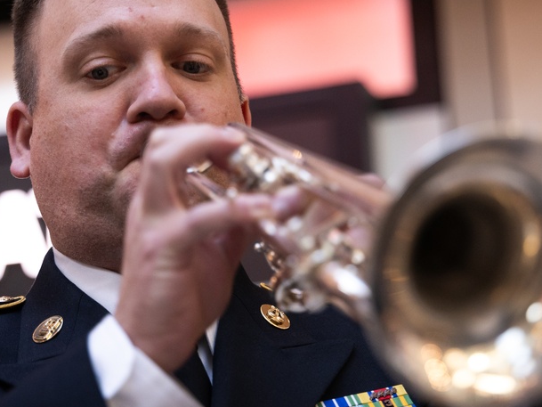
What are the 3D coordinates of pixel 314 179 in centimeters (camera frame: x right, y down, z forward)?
(6, -3, 159)

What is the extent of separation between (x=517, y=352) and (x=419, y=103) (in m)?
3.36

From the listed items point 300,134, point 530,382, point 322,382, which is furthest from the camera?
point 300,134

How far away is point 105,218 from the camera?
205 centimetres

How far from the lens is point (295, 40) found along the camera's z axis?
16.2ft

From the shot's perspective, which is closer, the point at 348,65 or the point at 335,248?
the point at 335,248

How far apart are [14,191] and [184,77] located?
7.35 ft

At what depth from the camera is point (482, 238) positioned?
5.02 ft

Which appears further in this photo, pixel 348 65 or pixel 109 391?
pixel 348 65

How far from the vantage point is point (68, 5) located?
2.20 meters

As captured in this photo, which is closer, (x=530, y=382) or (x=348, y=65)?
(x=530, y=382)

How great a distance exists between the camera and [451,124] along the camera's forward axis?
4655mm

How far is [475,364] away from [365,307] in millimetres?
166

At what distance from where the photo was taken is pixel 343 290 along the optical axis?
148cm

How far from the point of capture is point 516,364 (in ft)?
4.80

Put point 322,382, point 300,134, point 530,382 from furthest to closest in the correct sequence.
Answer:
1. point 300,134
2. point 322,382
3. point 530,382

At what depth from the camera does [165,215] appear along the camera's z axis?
1.59m

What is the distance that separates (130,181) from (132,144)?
0.22 ft

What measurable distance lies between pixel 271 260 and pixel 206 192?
164 millimetres

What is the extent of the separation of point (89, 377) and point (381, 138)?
3.29 metres

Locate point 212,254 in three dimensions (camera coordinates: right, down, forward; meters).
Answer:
(-0.09, 0.08, 1.71)

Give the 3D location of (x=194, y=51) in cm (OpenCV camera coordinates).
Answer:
(-15, -30, 215)

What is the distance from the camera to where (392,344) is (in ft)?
4.47
